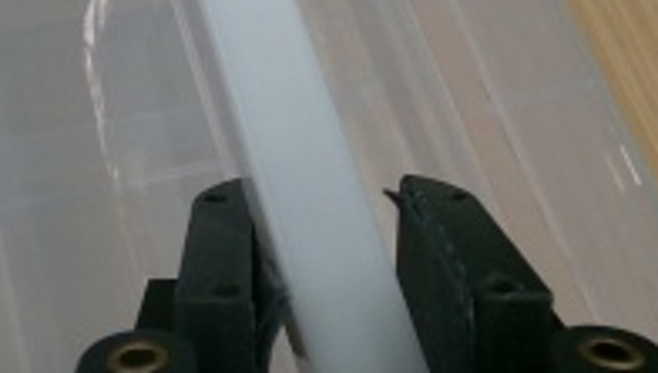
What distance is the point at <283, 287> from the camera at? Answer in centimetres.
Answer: It's roughly 8.7 centimetres from the lens.
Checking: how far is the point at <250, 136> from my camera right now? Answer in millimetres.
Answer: 91 millimetres, roughly.
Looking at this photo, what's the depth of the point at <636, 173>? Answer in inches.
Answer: It's about 15.5 inches away.
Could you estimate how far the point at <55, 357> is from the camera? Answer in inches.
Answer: Somewhere near 10.9 inches.
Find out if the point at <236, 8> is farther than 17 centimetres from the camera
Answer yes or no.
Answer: no
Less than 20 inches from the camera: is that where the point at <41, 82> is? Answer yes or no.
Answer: yes
